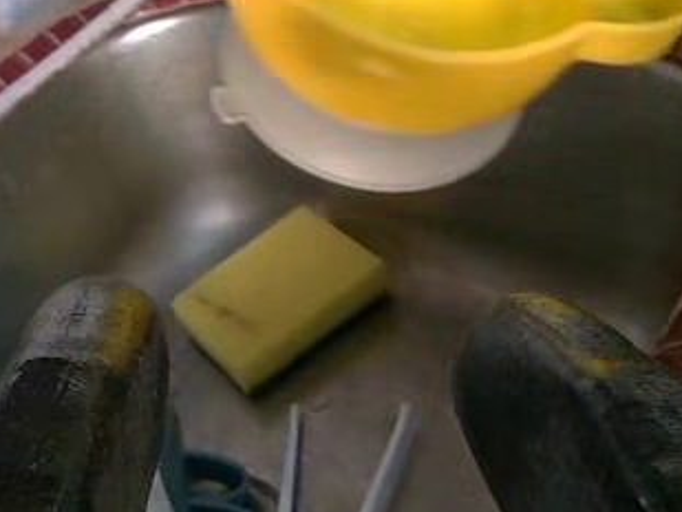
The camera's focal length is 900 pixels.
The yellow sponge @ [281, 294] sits 18.1 in from the camera.
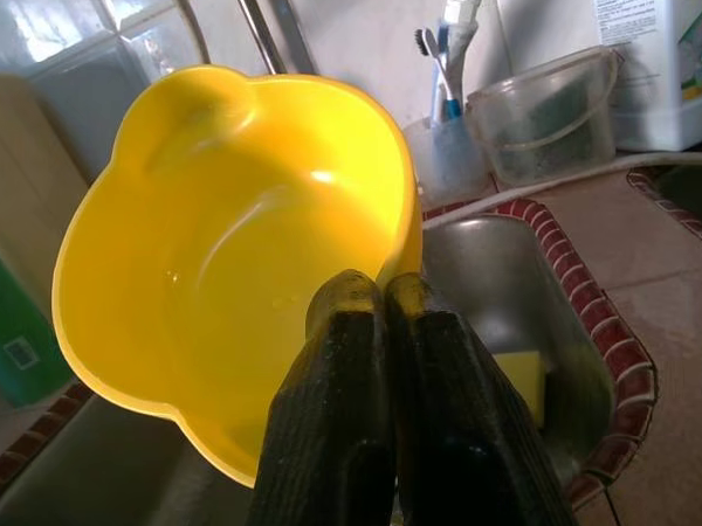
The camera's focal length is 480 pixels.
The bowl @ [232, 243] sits 7.5 in from the camera.
